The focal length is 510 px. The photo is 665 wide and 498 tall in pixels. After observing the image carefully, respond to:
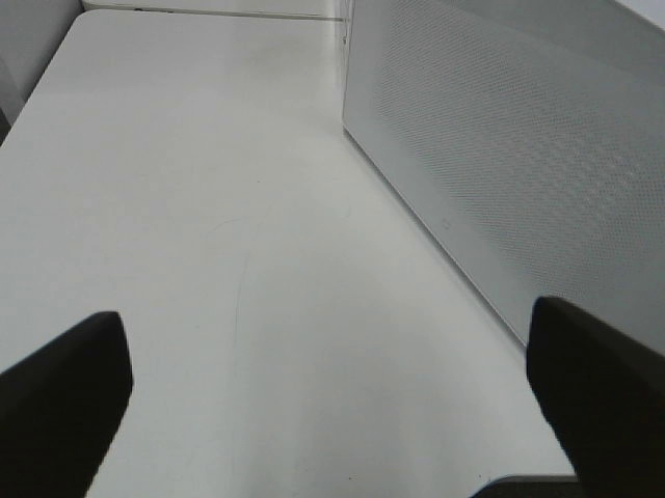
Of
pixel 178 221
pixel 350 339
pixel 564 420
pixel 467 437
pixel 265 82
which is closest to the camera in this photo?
pixel 564 420

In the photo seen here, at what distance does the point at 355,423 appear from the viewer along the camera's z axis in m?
0.34

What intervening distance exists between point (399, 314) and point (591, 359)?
0.31 metres

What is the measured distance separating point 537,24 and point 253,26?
0.48 m

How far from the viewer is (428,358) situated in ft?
1.24

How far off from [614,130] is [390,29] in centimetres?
21.3

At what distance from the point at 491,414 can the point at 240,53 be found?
50.2 centimetres

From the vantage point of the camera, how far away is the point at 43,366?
92 millimetres

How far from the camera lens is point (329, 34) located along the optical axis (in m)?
0.68

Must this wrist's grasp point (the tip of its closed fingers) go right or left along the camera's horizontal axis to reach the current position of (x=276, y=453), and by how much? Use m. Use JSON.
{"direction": "left", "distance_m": 0.034}

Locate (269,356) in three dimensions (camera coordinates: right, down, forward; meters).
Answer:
(-0.044, 0.095, 0.373)

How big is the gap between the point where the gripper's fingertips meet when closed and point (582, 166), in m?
0.23

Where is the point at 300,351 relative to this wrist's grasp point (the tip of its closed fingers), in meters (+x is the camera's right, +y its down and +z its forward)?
(-0.022, 0.060, 0.257)

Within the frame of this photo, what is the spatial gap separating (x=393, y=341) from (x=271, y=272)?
4.47 inches

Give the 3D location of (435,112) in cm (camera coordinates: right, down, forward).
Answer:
(8.1, -8.7, 39.4)

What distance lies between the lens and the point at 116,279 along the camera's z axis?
0.41m

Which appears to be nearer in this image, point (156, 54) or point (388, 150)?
point (388, 150)

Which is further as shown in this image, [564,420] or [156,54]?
[156,54]

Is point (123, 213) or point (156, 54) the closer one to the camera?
point (123, 213)

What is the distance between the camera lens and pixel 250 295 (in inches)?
16.01

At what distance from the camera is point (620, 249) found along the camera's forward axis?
281mm

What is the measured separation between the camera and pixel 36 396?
0.09 m

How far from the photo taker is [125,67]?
609 millimetres

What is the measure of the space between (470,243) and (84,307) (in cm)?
30.2

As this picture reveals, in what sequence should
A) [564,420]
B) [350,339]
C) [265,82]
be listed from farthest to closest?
[265,82], [350,339], [564,420]

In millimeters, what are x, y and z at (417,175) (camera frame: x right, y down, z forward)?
(76, -44, 448)

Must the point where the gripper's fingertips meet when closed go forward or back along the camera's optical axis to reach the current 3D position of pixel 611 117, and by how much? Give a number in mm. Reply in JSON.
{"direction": "forward", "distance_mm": 142}
